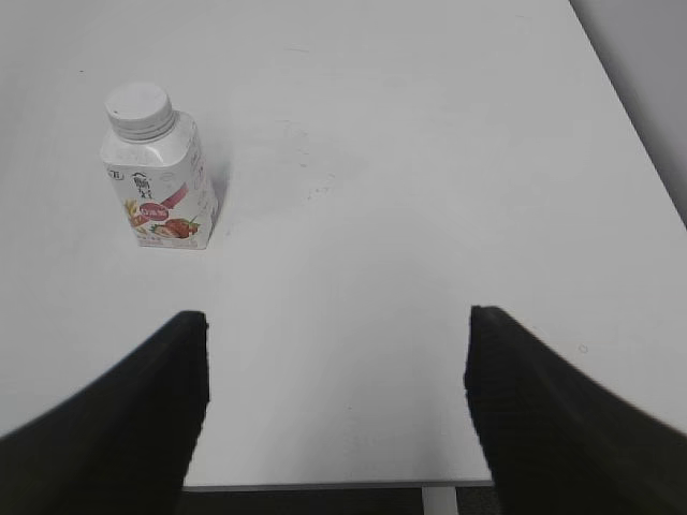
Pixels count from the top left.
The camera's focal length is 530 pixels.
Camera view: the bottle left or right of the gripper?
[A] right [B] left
B
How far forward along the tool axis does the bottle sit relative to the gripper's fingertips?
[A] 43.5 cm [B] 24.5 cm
B
